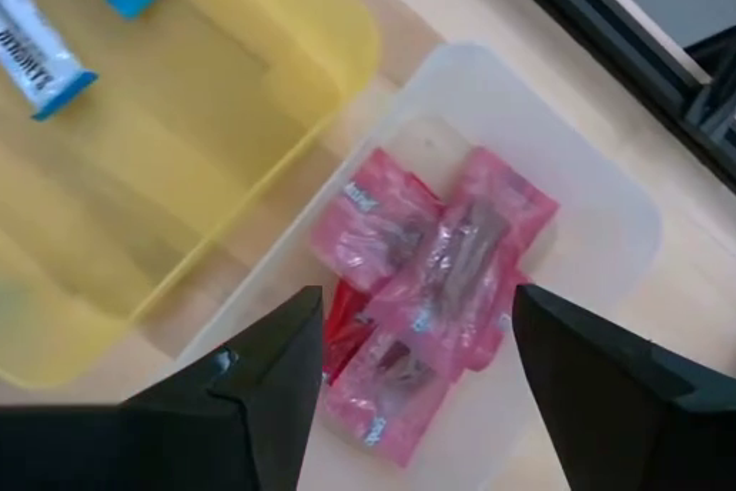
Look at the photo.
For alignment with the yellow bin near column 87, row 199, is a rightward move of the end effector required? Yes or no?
No
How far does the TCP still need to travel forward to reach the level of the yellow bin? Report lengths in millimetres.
119
